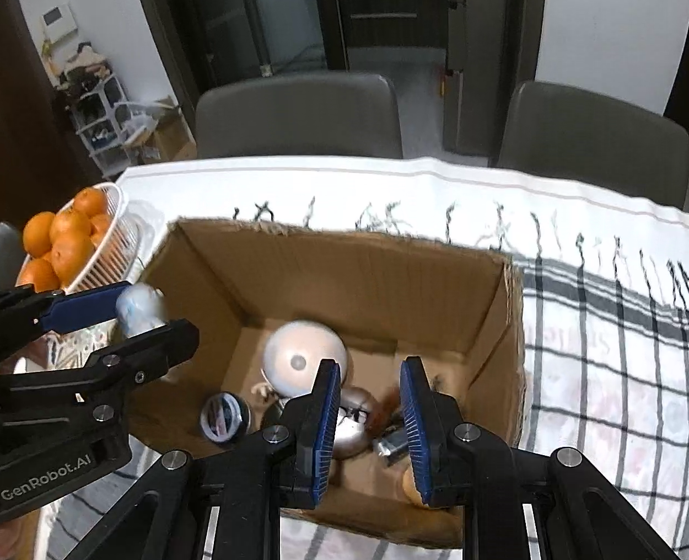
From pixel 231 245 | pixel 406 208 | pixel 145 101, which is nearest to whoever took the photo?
pixel 231 245

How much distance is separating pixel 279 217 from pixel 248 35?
4.049 ft

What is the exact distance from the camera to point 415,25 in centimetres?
227.8

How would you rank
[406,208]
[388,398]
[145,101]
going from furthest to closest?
[145,101] → [406,208] → [388,398]

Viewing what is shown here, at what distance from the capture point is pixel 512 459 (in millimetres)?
63

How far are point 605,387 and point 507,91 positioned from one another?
4.205ft

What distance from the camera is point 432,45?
7.870 ft

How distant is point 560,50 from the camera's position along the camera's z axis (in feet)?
2.560

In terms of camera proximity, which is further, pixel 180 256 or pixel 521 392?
pixel 180 256

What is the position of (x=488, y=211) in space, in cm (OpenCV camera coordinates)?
(17.6, -8.5, 38.6)

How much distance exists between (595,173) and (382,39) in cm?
287.3

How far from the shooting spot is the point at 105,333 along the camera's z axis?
0.372 meters

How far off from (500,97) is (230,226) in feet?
4.830

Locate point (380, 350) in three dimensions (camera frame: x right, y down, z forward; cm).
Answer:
(3.2, 6.2, 29.8)

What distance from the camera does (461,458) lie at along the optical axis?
7.0 cm

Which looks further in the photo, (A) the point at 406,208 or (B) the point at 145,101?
(B) the point at 145,101

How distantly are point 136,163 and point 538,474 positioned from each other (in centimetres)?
189.8

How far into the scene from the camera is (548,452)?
22.4cm

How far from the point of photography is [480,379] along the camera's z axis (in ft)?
0.707

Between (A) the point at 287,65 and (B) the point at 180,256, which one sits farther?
(A) the point at 287,65

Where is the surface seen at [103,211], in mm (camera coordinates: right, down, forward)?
(-403, -113, 452)

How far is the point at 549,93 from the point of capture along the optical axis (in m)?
0.378

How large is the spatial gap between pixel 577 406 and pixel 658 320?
164 millimetres
